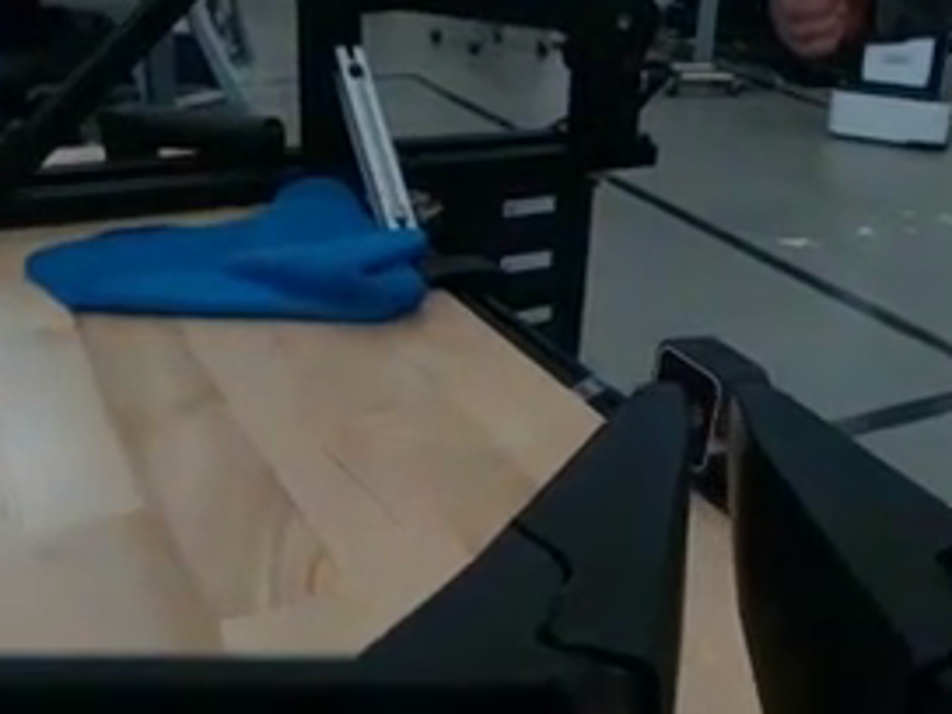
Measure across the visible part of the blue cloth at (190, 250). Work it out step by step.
Real size ≈ 22.1 cm
Edge pixels: (43, 250), (425, 250)
Apparent size = 425 − 43 = 382 px
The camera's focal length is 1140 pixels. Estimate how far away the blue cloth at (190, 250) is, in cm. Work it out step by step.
Depth = focal length × real size ÷ apparent size = 1140 × 22.1 ÷ 382 = 66.0 cm
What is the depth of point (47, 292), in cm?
60.9
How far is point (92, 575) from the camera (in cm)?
38.8
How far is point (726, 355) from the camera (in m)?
0.48
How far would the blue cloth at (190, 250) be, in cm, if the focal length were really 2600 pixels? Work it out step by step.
Depth = focal length × real size ÷ apparent size = 2600 × 22.1 ÷ 382 = 150.4 cm
